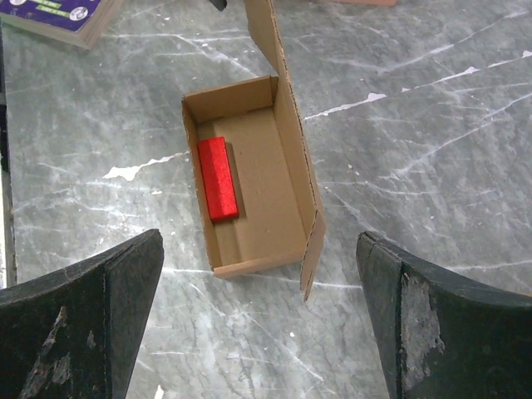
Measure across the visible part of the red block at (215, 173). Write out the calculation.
True size ≈ 8.8 cm
Edges: (209, 138), (225, 219)
Size in pixels = √((225 − 209)² + (219 − 138)²) = 83 px
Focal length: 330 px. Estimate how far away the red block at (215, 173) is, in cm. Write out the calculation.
Distance = focal length × true size / size in pixels = 330 × 8.8 / 83 = 35.0 cm
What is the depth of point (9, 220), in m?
0.35
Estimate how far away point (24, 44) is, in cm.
41.4
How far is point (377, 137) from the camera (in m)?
0.36
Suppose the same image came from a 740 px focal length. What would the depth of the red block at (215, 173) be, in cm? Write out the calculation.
Distance = focal length × true size / size in pixels = 740 × 8.8 / 83 = 78.5 cm
